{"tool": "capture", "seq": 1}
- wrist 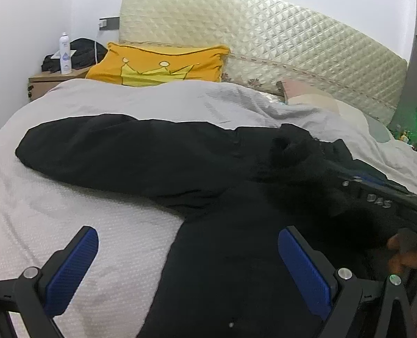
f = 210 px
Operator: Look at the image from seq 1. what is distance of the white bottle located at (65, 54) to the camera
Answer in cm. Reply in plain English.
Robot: 73.8 cm.
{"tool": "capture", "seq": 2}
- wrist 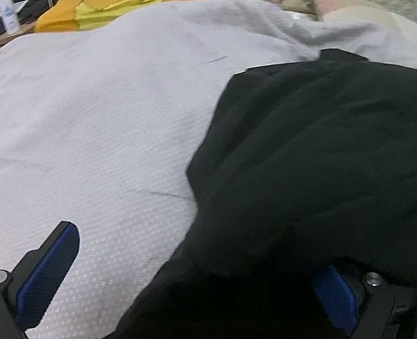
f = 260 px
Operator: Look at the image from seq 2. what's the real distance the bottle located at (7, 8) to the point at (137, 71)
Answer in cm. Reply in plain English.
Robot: Close to 77.9 cm.
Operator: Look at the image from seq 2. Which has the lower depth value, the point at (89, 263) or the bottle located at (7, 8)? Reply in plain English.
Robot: The point at (89, 263) sits closer.
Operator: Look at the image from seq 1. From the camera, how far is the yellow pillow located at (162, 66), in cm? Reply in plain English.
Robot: The yellow pillow located at (162, 66) sits about 81.8 cm away.
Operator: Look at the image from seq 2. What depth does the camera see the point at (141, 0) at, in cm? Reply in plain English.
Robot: About 54.8 cm.
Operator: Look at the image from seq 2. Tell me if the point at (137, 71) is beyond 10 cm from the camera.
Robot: Yes.
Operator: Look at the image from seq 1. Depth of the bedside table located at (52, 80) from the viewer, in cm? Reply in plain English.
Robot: The camera is 78.3 cm from the bedside table located at (52, 80).
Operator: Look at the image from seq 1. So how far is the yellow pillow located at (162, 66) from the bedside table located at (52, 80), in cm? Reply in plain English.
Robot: Roughly 58.1 cm.
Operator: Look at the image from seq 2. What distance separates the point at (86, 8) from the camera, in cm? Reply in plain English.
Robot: I'd estimate 55.1 cm.
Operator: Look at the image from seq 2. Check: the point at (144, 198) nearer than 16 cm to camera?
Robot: No.
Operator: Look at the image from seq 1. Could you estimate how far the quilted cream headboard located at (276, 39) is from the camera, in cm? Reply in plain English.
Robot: Estimated at 86.2 cm.
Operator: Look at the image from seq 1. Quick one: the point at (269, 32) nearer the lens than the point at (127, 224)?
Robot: No.
